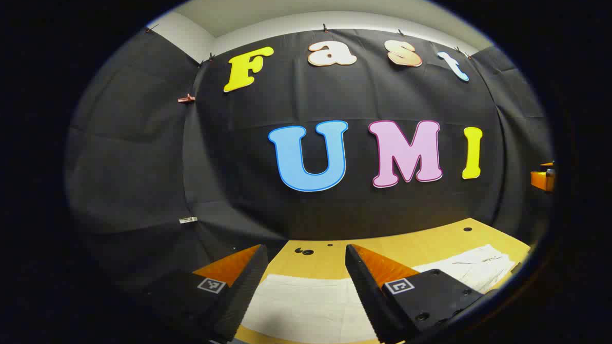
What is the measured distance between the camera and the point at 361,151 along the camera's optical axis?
671 mm

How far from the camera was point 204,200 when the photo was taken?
0.744 m

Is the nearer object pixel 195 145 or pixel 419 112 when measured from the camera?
pixel 419 112

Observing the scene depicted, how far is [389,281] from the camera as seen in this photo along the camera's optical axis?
2.91 inches

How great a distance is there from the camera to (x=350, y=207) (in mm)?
714

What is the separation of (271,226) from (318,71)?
0.936 meters

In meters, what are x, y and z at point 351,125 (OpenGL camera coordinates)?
(0.196, 0.231, -0.668)

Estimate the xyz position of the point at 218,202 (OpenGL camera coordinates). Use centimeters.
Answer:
(-46.2, -18.4, -76.9)

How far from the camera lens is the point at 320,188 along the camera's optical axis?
2.346 feet

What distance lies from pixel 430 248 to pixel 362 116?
767mm

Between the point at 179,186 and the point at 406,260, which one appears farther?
the point at 179,186

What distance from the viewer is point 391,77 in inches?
23.56

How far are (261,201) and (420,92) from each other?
3.324ft

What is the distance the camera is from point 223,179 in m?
0.787

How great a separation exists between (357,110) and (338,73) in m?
0.247

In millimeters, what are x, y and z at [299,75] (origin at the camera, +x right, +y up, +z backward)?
(-34, 538, -673)

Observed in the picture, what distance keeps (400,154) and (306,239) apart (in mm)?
671

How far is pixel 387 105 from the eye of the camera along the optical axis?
0.622 meters

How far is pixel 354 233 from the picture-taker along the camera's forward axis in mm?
743

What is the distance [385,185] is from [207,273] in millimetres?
716
